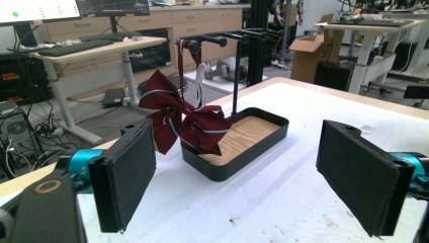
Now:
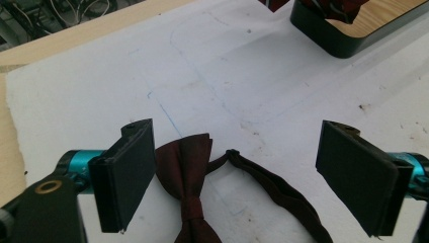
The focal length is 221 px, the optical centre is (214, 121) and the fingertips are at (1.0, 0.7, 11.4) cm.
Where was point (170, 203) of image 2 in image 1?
out of view
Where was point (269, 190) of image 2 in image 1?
out of view
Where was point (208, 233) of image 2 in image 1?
out of view
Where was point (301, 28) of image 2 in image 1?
[189, 163]
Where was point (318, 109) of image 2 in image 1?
[194, 229]
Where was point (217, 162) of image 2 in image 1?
out of view
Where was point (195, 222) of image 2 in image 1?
out of view
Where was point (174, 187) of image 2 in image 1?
out of view
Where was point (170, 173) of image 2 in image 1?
out of view
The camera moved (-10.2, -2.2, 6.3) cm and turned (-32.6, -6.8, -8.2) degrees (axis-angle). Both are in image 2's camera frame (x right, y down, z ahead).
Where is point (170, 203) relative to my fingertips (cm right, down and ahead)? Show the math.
Same point in image 1: out of view, so can't triangulate
Estimated depth ≈ 17.9 cm
Right of the camera = (x − centre x) × depth / focal length = (170 − 214) × 17.9 / 221 = -3.6 cm
Down from the camera = (y − centre y) × depth / focal length = (203 − 121) × 17.9 / 221 = 6.6 cm
Offset = (right, down, depth) − fingertips = (-3.6, 6.6, 17.9) − (1.0, 0.7, 11.4) = (-4.6, 5.9, 6.5) cm
Between the fingers? no
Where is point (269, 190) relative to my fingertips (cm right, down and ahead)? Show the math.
Same point in image 1: out of view, so can't triangulate
Estimated depth ≈ 17.8 cm
Right of the camera = (x − centre x) × depth / focal length = (269 − 214) × 17.8 / 221 = 4.4 cm
Down from the camera = (y − centre y) × depth / focal length = (190 − 121) × 17.8 / 221 = 5.6 cm
Offset = (right, down, depth) − fingertips = (4.4, 5.6, 17.8) − (1.0, 0.7, 11.4) = (3.4, 4.9, 6.4) cm
Between the fingers? no
